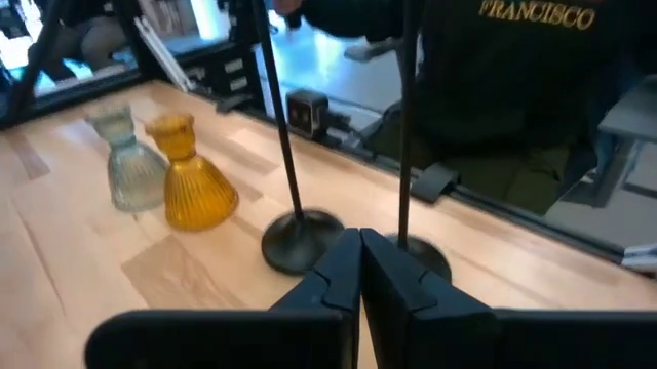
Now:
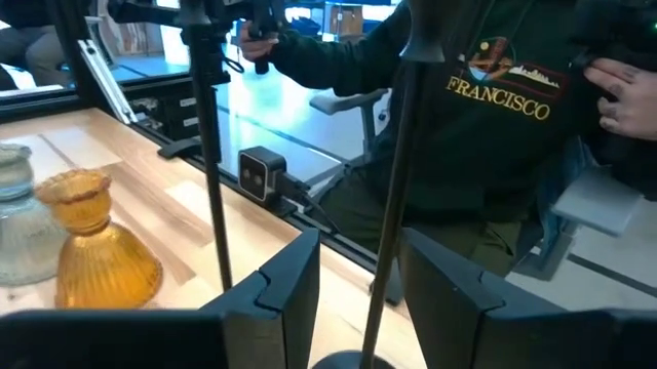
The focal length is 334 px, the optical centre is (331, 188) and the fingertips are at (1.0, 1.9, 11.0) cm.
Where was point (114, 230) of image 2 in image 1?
[199, 160]
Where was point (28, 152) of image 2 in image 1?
[129, 109]
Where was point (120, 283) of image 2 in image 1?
[210, 200]
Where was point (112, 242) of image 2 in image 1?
[200, 169]
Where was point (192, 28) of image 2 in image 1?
out of view
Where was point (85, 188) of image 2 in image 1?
[177, 124]
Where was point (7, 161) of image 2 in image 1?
[119, 115]
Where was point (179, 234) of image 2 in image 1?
[245, 168]
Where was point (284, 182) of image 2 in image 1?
[327, 117]
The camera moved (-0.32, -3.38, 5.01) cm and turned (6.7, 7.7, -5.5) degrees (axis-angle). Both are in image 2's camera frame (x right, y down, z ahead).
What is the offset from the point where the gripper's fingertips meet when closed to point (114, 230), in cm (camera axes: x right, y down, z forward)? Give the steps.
Match in image 1: (199, 160)
Lens distortion: small
With the camera's turn undone = (199, 160) rotated by (-6.7, -7.7, 5.5) degrees = (146, 183)
Disparity in y = 183 − 230 = -47 px
Pixels from centre = 183 − 188 = -5 px
Depth = (focal length × move down − pixels from centre × move ahead) / disparity = (334 × (-3.38) − (-5) × 5.01) / (-47) = (-1128.92 − (-25.05)) / (-47) = -1103.87 / (-47) = 23.5 cm
Right of the camera ≈ -15.5 cm
Down from the camera ≈ 3.0 cm
Offset = (right, down, depth) − fingertips = (-15.5, 3.0, 23.5) − (1.0, 1.9, 11.0) = (-16.5, 1.1, 12.5) cm
Would the fingertips close on that exact spot? no
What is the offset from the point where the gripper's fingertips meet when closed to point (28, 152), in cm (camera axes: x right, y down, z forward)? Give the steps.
Match in image 1: (129, 109)
Lens distortion: small
With the camera's turn undone = (129, 109) rotated by (-6.7, -7.7, 5.5) degrees = (76, 121)
Disparity in x = 76 − 28 = 48 px
Pixels from centre = 76 − 331 = -255 px
Depth = (focal length × move right − pixels from centre × move ahead) / disparity = (334 × (-0.32) − (-255) × 5.01) / 48 = (-106.88 − (-1277.55)) / 48 = 1170.67 / 48 = 24.4 cm
Right of the camera ≈ -22.5 cm
Down from the camera ≈ -2.7 cm
Offset = (right, down, depth) − fingertips = (-22.5, -2.7, 24.4) − (1.0, 1.9, 11.0) = (-23.5, -4.6, 13.4) cm
Would the fingertips close on that exact spot? no
